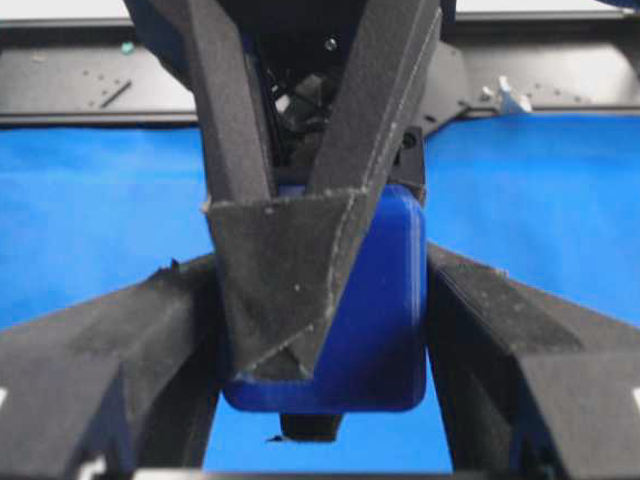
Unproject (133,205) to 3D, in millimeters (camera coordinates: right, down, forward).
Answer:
(-148, -27, 560)

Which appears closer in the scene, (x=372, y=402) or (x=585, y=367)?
(x=585, y=367)

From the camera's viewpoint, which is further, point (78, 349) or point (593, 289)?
point (593, 289)

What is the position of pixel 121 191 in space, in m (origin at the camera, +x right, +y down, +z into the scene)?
(-0.161, -0.040, 0.571)

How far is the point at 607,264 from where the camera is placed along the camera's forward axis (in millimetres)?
504

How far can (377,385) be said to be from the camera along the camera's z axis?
0.125 m

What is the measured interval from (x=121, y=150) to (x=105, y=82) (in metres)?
0.119

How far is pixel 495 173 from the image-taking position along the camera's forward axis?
1.869ft

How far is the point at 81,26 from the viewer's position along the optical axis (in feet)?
2.404

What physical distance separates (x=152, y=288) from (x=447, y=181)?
0.462m

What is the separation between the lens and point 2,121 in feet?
2.040

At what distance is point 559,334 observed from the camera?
98 mm

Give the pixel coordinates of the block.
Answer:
(354, 326)

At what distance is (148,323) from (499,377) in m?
0.052

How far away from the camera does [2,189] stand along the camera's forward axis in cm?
57.7

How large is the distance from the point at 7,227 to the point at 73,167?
3.01 inches

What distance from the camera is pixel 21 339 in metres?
0.098
